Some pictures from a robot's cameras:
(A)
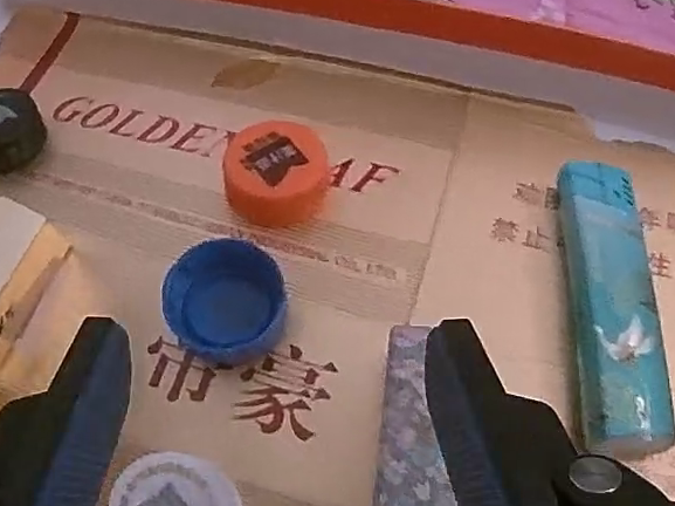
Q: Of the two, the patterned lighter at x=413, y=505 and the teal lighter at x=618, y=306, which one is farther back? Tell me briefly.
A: My answer is the teal lighter.
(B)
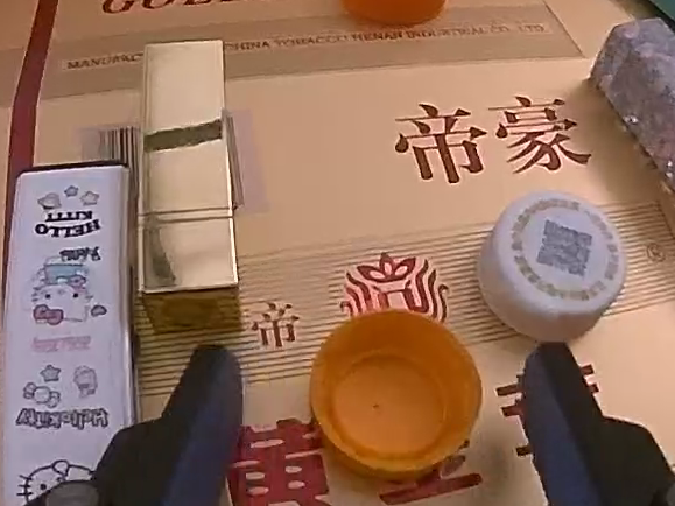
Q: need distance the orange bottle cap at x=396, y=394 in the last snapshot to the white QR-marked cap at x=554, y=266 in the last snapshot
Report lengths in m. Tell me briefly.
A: Roughly 0.040 meters in a straight line.
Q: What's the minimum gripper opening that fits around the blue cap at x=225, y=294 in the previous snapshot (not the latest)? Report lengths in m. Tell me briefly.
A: Just about 0.032 meters.
